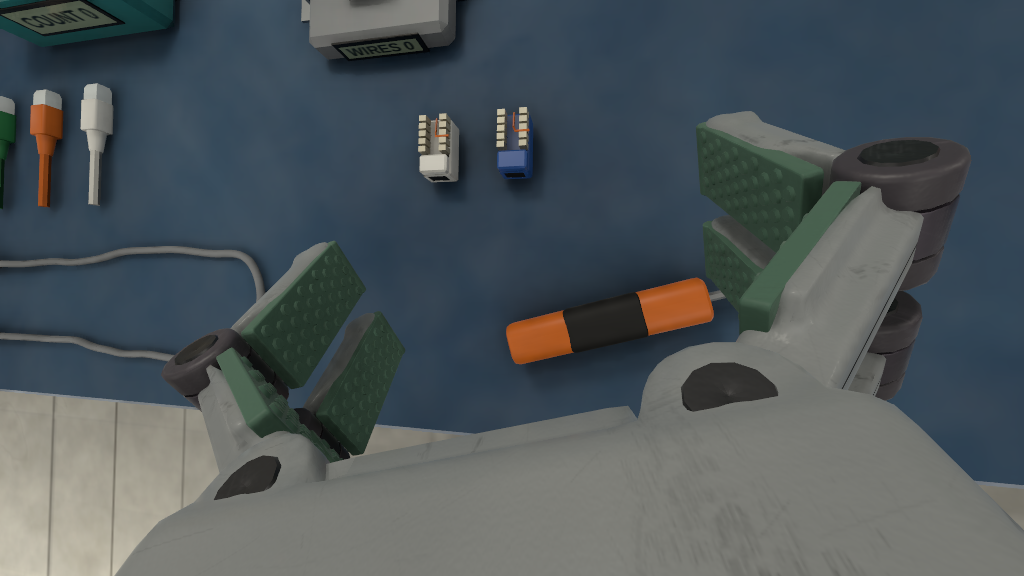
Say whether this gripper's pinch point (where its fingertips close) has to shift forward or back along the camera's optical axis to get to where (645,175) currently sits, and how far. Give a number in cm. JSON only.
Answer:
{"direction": "forward", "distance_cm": 8.3}

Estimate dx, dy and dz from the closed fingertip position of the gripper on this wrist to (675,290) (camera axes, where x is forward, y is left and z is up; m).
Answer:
(0.056, -0.074, -0.011)

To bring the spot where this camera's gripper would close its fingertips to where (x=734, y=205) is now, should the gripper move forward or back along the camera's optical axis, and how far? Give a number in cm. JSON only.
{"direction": "back", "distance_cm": 3.5}

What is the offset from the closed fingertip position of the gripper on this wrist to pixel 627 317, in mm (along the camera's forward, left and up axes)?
(59, -52, -24)

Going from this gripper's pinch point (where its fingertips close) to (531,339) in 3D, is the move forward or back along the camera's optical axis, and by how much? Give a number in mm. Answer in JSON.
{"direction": "forward", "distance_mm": 68}

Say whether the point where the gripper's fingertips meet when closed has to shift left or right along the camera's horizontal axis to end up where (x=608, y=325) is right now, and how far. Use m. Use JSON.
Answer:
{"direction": "right", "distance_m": 0.043}

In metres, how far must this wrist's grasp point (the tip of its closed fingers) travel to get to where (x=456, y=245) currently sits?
0.112

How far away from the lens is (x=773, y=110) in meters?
0.200

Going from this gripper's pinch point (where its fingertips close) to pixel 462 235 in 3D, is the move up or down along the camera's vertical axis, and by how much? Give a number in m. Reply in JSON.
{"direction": "up", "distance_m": 0.021}

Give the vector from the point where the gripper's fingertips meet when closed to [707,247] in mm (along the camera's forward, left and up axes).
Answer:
(-8, -57, 2)

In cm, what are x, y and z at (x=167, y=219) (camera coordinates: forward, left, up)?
(27.7, 24.6, 4.9)

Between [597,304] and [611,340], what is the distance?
19mm

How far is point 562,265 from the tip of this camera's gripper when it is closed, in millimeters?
95

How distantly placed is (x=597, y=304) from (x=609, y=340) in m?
0.019

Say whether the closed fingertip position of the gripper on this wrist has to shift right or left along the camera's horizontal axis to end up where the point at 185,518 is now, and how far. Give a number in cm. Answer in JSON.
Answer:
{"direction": "left", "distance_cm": 4.1}

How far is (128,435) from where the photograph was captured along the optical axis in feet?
4.504

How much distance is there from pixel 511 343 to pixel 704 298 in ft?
0.311

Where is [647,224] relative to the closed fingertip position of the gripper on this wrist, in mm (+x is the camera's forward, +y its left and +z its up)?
(83, -70, 24)

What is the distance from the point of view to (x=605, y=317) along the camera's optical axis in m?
0.189

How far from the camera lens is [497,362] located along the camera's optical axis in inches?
8.93
